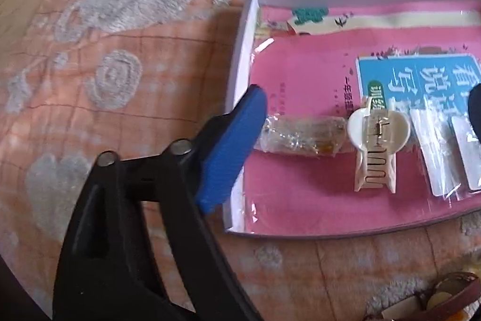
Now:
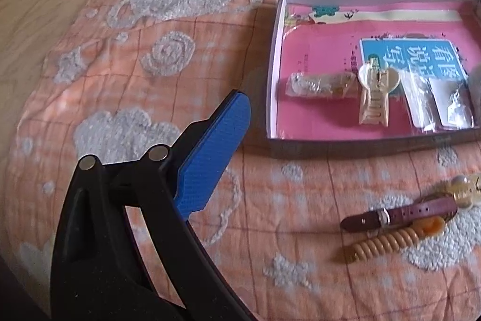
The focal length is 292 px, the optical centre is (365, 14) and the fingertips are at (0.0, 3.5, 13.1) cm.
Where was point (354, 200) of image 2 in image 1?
[352, 289]
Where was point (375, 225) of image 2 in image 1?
out of view
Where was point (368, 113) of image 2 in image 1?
[368, 175]
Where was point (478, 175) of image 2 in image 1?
out of view
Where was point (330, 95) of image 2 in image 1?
[315, 154]
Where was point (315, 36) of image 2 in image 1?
[296, 54]
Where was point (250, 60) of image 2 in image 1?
[208, 91]
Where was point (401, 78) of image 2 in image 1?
[414, 122]
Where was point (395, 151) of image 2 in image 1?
[405, 226]
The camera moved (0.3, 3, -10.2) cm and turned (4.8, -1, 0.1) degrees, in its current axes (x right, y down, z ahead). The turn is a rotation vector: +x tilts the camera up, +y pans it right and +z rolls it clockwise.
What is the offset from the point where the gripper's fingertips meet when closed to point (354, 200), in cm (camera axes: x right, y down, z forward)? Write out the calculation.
Same point in image 1: (352, 289)
Lens distortion: too large to triangulate
Depth by eye ≈ 21.1 cm
Right of the camera ≈ -0.9 cm
Down from the camera ≈ 15.8 cm
From the fingertips = (right, down, depth) − fingertips = (-0.9, 15.8, 21.1) − (0.0, 3.5, 13.1) = (-0.9, 12.3, 8.0) cm
Between the fingers? no
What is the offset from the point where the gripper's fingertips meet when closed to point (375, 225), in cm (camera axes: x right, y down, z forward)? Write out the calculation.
Same point in image 1: out of view, so can't triangulate
Depth by eye ≈ 16.6 cm
Right of the camera ≈ 0.7 cm
Down from the camera ≈ 14.9 cm
From the fingertips = (right, down, depth) − fingertips = (0.7, 14.9, 16.6) − (0.0, 3.5, 13.1) = (0.7, 11.4, 3.5) cm
Between the fingers? no
